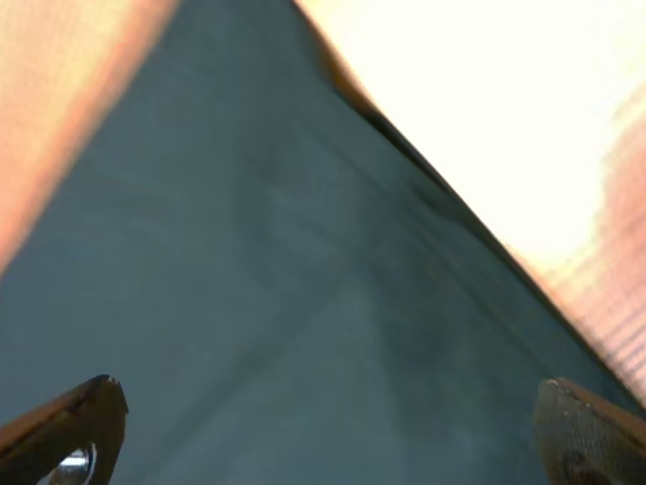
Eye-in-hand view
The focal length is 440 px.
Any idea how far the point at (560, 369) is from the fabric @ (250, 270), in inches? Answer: 6.2in
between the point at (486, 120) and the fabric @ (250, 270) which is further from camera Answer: The fabric @ (250, 270)
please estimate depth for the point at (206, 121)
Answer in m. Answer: 0.247m
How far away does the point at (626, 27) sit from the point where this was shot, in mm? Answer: 151mm
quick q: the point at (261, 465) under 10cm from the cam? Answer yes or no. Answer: No
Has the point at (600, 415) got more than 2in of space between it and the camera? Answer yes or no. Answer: Yes
